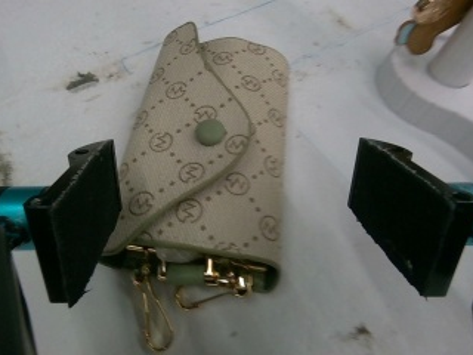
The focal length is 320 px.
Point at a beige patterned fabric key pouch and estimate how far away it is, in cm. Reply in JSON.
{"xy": [195, 237], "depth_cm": 9.8}
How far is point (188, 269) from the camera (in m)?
0.103
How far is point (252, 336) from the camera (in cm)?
10.8
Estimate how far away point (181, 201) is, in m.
0.103
